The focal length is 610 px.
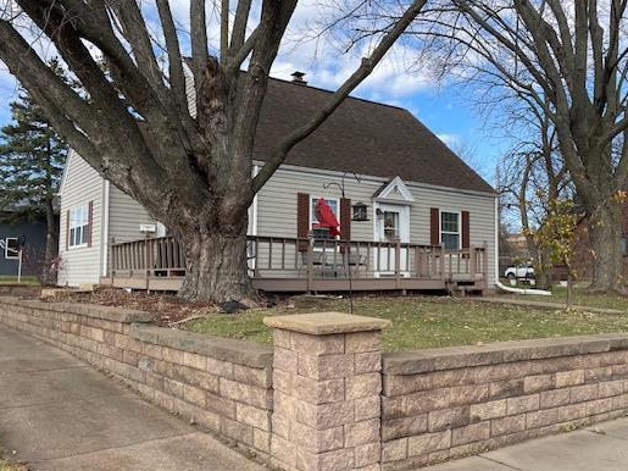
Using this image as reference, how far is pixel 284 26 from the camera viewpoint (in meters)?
8.36

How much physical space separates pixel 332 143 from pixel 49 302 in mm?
9911

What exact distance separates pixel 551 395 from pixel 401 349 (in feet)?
4.47

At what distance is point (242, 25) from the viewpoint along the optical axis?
969 cm

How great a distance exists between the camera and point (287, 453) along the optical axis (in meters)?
4.18

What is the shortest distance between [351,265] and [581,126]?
7.75 metres

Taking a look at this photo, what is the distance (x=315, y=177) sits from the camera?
643 inches

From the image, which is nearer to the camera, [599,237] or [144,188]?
[144,188]

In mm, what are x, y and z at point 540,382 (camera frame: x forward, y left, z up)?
(5239, -1939, -1257)

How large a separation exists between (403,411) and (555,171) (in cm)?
2714

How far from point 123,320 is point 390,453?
3.62m

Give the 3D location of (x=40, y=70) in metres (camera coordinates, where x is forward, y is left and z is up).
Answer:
(7.37, 3.26, 1.97)

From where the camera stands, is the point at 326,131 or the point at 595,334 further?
the point at 326,131

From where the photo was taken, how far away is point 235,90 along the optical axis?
10.0 metres

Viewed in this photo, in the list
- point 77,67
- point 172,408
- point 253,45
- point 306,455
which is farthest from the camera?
point 253,45

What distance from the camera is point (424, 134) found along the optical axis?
2230cm

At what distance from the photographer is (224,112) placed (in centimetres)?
892

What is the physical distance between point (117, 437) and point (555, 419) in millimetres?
3705

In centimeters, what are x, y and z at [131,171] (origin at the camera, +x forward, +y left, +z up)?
(794, 236, 82)

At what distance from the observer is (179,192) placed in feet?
26.3

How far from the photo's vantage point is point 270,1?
792 centimetres

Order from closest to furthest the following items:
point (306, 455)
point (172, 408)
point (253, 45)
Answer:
point (306, 455) → point (172, 408) → point (253, 45)

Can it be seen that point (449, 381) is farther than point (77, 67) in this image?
No
